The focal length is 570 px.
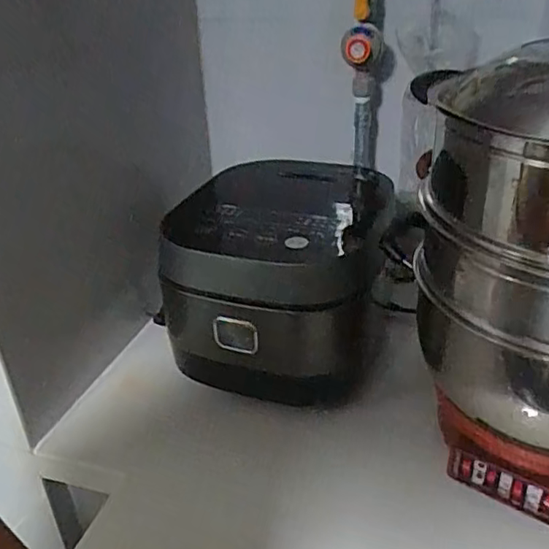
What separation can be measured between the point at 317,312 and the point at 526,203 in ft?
0.756

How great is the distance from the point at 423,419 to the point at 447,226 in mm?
274

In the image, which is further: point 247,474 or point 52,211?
point 52,211

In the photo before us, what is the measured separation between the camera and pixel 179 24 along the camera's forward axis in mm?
839

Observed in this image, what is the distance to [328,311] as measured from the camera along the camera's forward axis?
60.2cm

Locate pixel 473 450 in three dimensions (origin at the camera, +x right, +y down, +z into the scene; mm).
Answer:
(195, 172, 559)

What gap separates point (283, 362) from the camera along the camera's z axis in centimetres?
64.6

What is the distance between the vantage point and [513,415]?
51.9 cm

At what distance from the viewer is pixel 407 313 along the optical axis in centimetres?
89.7

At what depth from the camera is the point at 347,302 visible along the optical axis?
0.597m

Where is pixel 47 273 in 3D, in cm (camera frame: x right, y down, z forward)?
(-35.5, -0.2, 89.1)

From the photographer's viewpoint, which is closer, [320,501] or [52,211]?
[320,501]

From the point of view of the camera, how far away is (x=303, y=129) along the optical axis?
1.140 m

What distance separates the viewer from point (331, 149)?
1054 millimetres

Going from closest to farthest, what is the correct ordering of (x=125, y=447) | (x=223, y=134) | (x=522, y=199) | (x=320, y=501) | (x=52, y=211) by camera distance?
(x=522, y=199)
(x=320, y=501)
(x=125, y=447)
(x=52, y=211)
(x=223, y=134)

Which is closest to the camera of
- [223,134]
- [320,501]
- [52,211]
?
[320,501]

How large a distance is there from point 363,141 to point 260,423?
0.484 meters

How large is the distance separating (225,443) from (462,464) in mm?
274

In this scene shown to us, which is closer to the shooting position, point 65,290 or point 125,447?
point 125,447

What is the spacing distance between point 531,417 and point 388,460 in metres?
0.181

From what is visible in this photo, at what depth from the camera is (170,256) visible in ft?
2.133

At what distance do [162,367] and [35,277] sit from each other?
0.281 m

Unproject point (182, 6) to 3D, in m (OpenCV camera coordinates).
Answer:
(-0.134, -0.389, 0.827)
